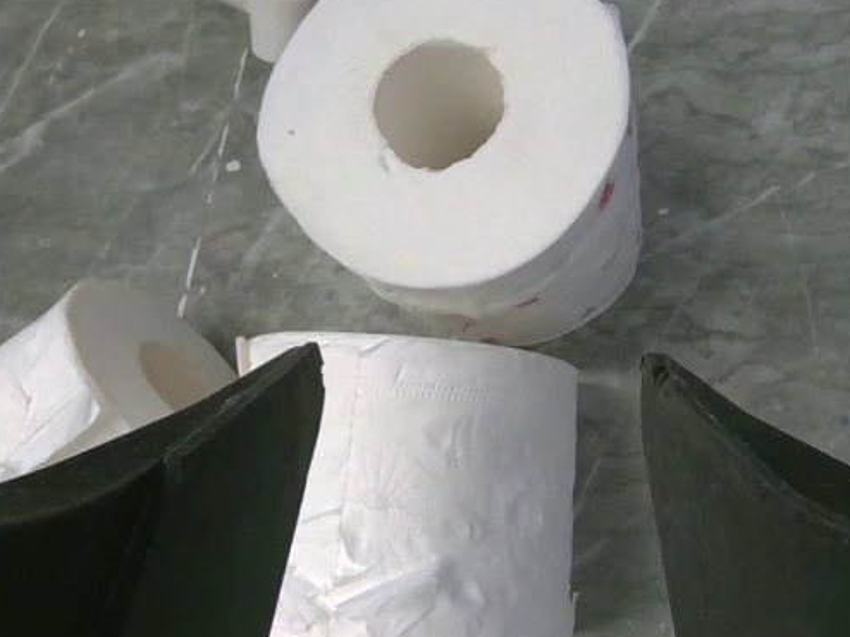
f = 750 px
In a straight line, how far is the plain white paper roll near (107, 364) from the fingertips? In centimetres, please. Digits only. 15
